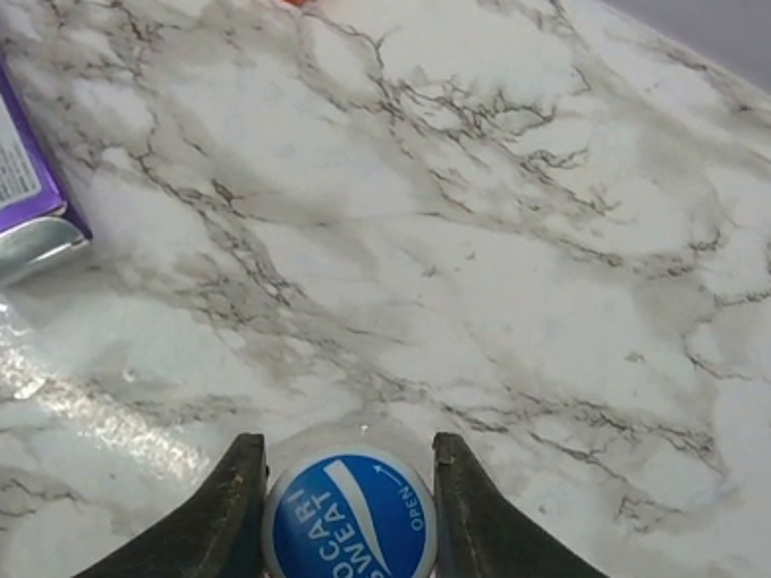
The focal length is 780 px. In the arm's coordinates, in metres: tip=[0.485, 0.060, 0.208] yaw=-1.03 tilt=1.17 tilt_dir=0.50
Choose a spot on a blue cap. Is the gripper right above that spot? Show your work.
Blue cap: pixel (351, 517)
Going straight down, the gripper lands at: (327, 529)
Error right in the image ≈ -0.003 m
Error up in the image ≈ -0.015 m
Image right, in the arm's axes = (cos(yaw), sin(yaw)) = (cos(-1.03), sin(-1.03)) = (0.515, -0.857)
Image up, in the arm's axes = (-sin(yaw), cos(yaw)) = (0.857, 0.515)
Move = error right · image right + error up · image up = -0.003 · (0.515, -0.857) + (-0.015) · (0.857, 0.515) = (-0.014, -0.005) m
Target = tip + move = (0.485, 0.060) + (-0.014, -0.005) = (0.471, 0.055) m
Length of the move = √((-0.014)² + (-0.005)²) = 0.015 m
Lined up (within 0.02 m)? 0.015 < 0.02, so yes
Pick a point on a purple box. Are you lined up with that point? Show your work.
Purple box: pixel (14, 225)
Going straight down, the gripper lands at: (327, 529)
Error right in the image ≈ -0.129 m
Error up in the image ≈ 0.116 m
Image right, in the arm's axes = (cos(yaw), sin(yaw)) = (cos(-1.03), sin(-1.03)) = (0.515, -0.857)
Image up, in the arm's axes = (-sin(yaw), cos(yaw)) = (0.857, 0.515)
Move = error right · image right + error up · image up = -0.129 · (0.515, -0.857) + 0.116 · (0.857, 0.515) = (0.033, 0.170) m
Target = tip + move = (0.485, 0.060) + (0.033, 0.170) = (0.518, 0.230) m
Length of the move = √(0.033² + 0.170²) = 0.173 m
Lined up (within 0.02 m)? 0.173 ≥ 0.02, so no
